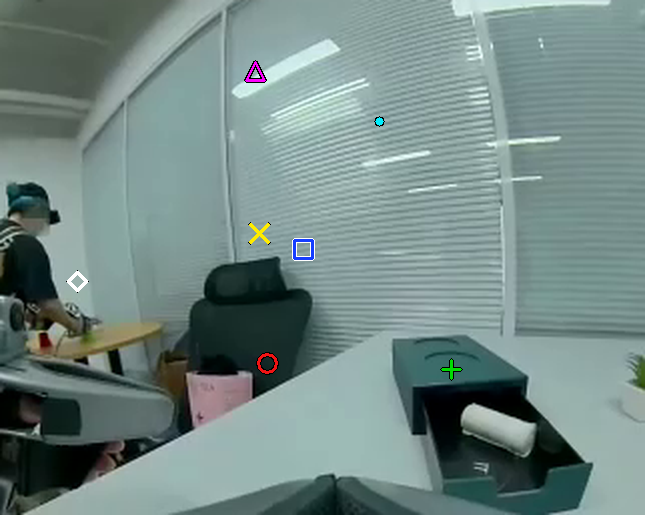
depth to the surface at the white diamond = 2.62 metres.
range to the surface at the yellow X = 1.34 metres.
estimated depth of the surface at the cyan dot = 1.04 metres.
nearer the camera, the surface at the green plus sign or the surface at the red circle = The surface at the green plus sign.
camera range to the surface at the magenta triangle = 1.37 metres.
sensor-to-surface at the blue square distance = 1.21 metres.
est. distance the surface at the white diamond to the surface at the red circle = 2.80 metres.
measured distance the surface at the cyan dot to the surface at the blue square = 0.55 metres.
